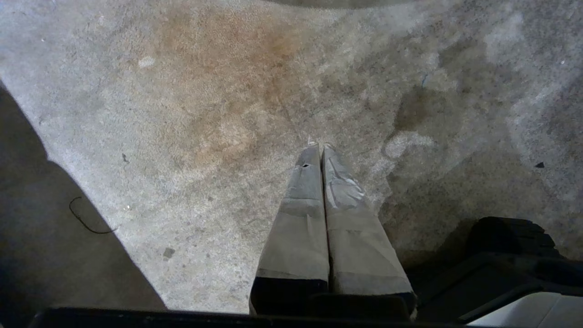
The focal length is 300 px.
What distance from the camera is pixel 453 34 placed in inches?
18.03

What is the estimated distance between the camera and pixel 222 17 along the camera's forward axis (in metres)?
0.466

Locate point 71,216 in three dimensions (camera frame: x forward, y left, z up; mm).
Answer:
(545, 406, -89)

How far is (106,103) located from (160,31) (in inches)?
6.05

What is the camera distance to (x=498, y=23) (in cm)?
45.2

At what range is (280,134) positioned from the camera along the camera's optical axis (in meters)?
0.498

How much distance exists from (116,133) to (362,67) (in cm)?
43.0

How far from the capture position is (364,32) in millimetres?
462

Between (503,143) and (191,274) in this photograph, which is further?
(191,274)

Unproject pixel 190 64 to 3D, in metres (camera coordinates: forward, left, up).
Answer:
(0.482, 0.164, 0.169)

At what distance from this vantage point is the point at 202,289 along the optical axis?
0.562 meters

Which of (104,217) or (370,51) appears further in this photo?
(104,217)

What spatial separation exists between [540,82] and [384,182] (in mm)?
289

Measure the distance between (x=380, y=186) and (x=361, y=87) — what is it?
0.556 ft

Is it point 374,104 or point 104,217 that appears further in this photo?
point 104,217

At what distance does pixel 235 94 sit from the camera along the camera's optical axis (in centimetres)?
48.8

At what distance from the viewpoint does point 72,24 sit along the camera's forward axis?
18.82 inches

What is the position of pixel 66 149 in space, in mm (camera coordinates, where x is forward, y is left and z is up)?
(521, 398, 33)

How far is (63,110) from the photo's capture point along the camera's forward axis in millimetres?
507

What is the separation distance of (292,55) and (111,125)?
0.332m

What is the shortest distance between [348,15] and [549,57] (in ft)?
1.057
